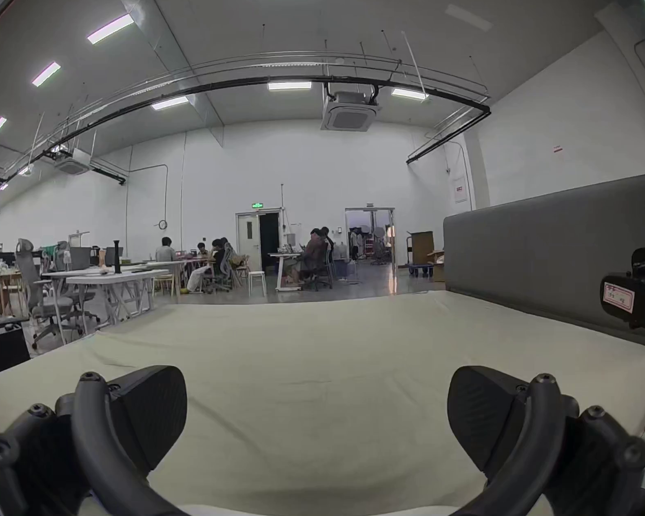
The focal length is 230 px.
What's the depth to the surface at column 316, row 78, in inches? 126.5 inches
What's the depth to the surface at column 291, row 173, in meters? 7.143 meters
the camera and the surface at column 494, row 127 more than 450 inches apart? Nope
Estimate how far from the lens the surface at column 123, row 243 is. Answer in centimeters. 634.5 centimeters
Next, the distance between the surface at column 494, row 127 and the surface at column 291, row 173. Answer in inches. 279.8 inches
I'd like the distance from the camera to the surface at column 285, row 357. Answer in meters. 0.673 meters
